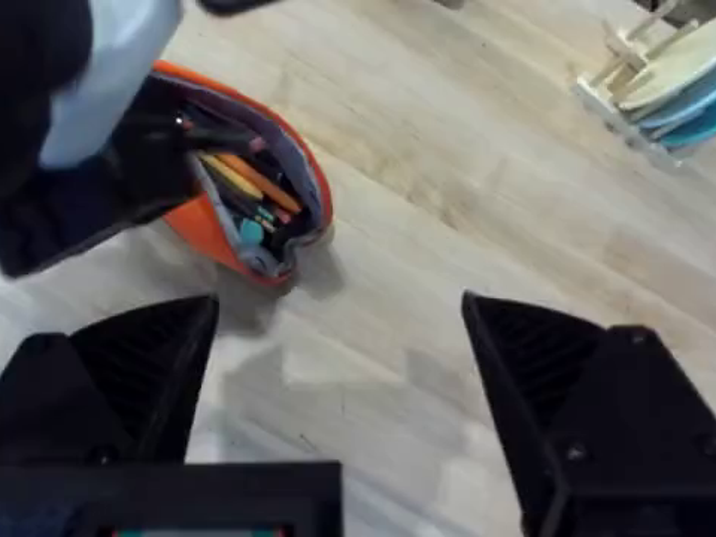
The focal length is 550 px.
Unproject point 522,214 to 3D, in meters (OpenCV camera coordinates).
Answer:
(0.149, -0.049, 0.501)

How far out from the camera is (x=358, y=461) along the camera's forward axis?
1.433ft

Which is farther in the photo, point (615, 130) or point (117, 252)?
point (615, 130)

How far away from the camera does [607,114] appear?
1.727 ft

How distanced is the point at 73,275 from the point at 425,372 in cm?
29.4

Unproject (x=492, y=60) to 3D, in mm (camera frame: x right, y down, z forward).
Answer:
(128, -198, 523)

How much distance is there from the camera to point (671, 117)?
46.9 cm

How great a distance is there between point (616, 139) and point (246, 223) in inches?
14.31

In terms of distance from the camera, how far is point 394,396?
0.451 metres

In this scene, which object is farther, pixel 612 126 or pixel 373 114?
pixel 612 126

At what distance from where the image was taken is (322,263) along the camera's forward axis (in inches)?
18.08

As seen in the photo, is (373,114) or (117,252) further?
(373,114)

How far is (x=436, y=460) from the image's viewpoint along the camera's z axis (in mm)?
448

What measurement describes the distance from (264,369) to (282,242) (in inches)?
4.07

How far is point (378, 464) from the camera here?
43.9cm

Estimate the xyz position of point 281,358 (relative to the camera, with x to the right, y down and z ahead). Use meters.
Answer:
(-0.062, 0.073, 0.440)

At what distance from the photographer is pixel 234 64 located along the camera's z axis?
474 mm

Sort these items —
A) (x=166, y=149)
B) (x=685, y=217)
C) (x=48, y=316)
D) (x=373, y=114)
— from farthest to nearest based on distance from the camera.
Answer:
(x=685, y=217)
(x=373, y=114)
(x=48, y=316)
(x=166, y=149)

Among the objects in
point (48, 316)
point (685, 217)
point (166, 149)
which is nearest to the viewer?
point (166, 149)

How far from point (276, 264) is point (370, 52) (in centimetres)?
22.9

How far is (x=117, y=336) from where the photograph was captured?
151 millimetres

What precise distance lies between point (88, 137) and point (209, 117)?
0.816ft

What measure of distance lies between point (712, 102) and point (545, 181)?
0.456ft
